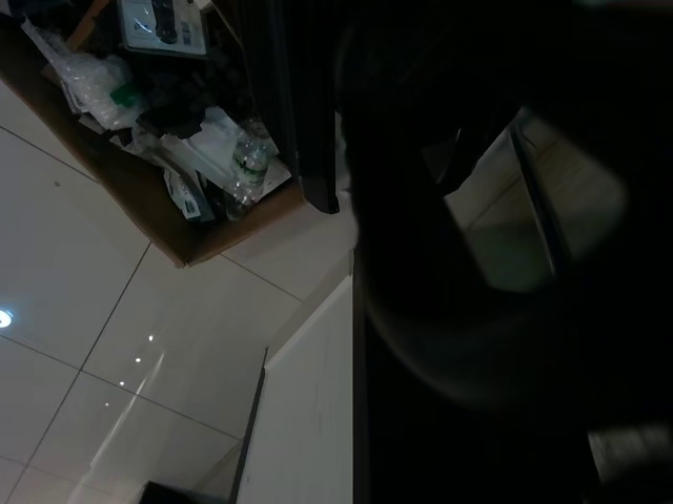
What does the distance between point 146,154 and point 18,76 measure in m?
0.173

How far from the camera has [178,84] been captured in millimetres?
527

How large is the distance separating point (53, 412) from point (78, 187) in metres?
0.627

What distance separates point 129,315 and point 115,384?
0.215 metres

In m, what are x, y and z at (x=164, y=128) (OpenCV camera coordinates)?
(-0.226, -0.167, 0.536)

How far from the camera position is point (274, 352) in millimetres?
906

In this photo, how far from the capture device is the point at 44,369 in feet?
3.126

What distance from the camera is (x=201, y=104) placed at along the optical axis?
547 millimetres

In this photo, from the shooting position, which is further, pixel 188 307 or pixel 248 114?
pixel 188 307

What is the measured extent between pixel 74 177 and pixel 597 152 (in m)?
0.848

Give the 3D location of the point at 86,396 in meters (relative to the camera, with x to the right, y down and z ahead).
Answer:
(-0.610, 0.337, 0.993)

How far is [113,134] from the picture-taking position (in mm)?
591

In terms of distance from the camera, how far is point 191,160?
0.613m

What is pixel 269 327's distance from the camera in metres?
0.906

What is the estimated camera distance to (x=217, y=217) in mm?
710

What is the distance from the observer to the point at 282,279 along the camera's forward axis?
0.856 m

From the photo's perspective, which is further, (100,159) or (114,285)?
(114,285)

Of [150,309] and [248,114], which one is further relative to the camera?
[150,309]

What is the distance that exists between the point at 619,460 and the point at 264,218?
0.605 m

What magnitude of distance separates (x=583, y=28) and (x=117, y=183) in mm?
644

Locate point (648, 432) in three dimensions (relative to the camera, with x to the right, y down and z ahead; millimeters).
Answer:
(63, 36, 85)
